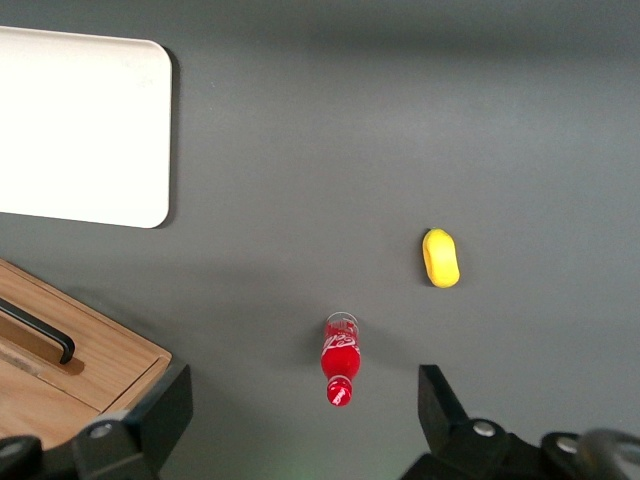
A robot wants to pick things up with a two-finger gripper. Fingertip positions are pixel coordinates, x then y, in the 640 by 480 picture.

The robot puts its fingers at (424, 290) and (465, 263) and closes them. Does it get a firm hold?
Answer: Yes

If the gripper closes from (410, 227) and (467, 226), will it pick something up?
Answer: No

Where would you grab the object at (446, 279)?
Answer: [[417, 260], [458, 253]]

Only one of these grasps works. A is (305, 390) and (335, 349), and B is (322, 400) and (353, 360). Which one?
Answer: B

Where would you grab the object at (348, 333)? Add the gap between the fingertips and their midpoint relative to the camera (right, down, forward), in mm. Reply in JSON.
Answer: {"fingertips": [[320, 376], [360, 376]], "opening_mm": 48, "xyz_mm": [18, 161, 454]}

